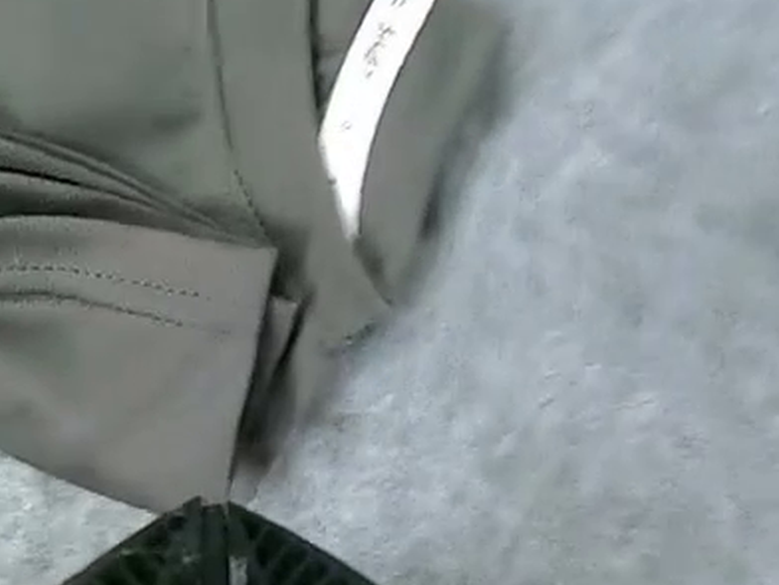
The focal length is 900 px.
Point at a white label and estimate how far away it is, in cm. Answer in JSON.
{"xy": [400, 8], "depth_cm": 18.3}
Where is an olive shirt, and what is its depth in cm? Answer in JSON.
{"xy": [16, 178], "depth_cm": 18.1}
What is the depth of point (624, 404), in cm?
22.1
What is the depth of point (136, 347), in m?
0.193
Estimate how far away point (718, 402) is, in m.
0.221
